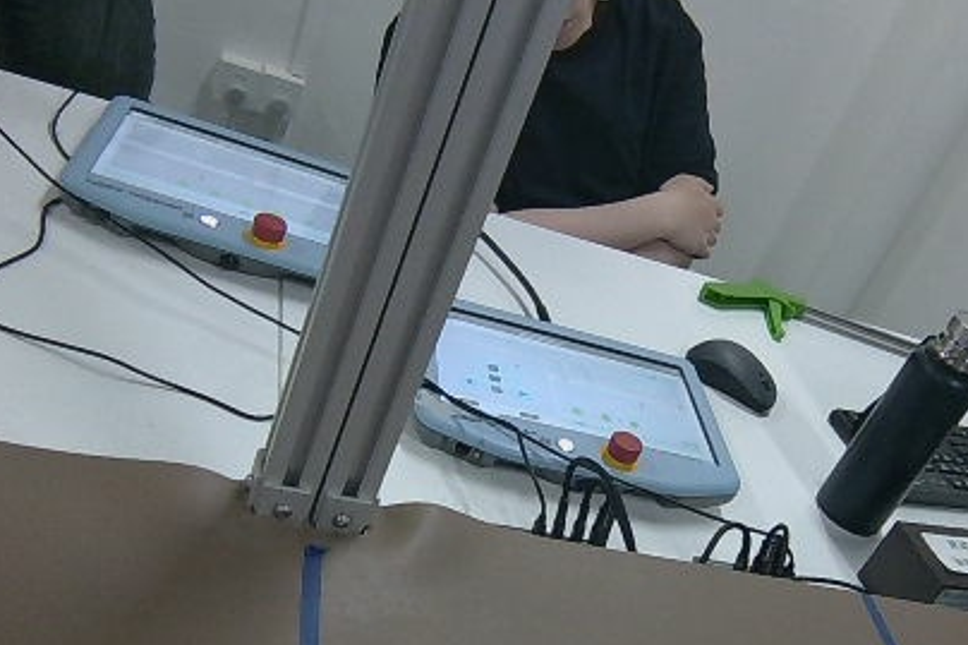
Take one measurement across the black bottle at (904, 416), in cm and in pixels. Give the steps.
Physical size ~ 6.7 cm
Edge pixels: (880, 399), (940, 443)
Apparent size = sqrt((940 - 880)**2 + (443 - 399)**2) = 74 px
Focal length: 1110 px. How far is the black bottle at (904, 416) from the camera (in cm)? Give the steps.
Distance = focal length * physical size / apparent size = 1110 * 6.7 / 74 = 100.5 cm
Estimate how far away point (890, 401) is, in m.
1.024
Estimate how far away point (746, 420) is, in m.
1.163
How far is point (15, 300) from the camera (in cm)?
83.8
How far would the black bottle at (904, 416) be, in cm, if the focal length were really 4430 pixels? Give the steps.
Distance = focal length * physical size / apparent size = 4430 * 6.7 / 74 = 401.1 cm
